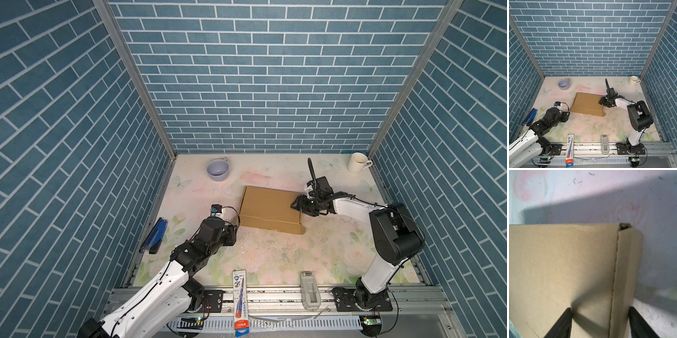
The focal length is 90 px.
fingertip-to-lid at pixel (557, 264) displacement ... 0.043 meters left / 0.037 meters up / 0.021 meters forward
